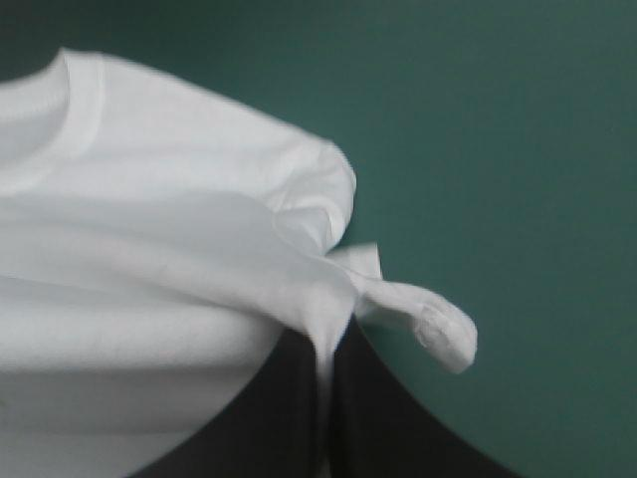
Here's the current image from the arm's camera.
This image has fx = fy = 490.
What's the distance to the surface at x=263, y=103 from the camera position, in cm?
36.0 cm
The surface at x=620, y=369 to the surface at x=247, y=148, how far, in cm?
28.0 cm
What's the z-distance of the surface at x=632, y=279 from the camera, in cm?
32.2 cm
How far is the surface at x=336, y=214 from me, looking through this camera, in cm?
32.5 cm
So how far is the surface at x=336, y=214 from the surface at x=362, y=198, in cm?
2.8 cm
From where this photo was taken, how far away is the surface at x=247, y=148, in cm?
34.0 cm
